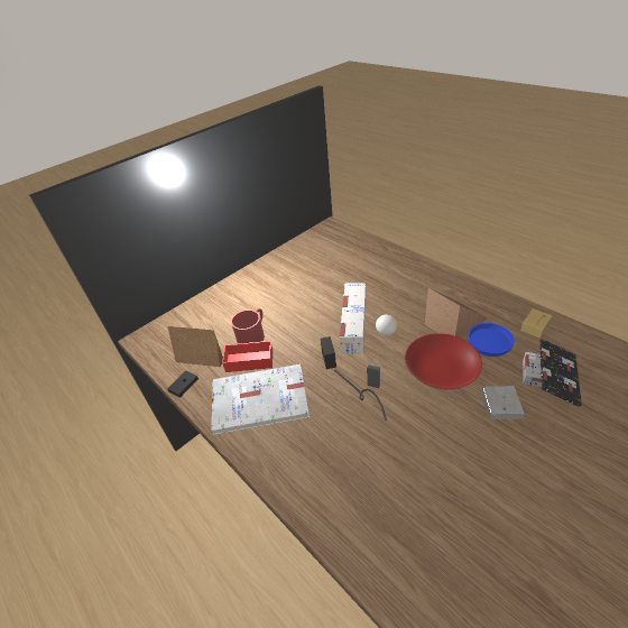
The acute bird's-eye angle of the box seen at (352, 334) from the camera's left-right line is 83°.
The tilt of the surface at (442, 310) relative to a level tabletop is 90°.
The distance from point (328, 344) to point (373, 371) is 16 cm.
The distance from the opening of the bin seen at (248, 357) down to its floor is 4 cm.
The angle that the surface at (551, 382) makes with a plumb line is 67°.
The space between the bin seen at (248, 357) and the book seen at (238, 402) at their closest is 2 cm.
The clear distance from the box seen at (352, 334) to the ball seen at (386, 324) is 3 cm.
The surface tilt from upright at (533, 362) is 90°.
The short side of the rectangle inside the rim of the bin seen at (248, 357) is 6 cm.
